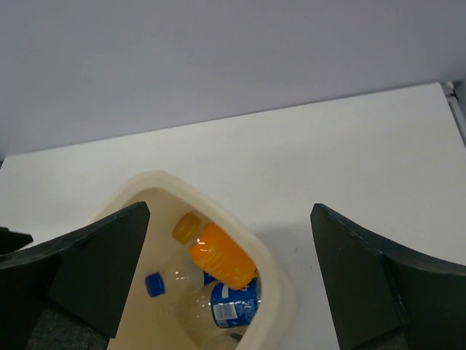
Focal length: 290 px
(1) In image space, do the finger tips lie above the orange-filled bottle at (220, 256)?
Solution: yes
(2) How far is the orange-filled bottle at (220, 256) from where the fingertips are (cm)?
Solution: ~23.9 centimeters
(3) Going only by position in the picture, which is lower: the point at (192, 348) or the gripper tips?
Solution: the point at (192, 348)
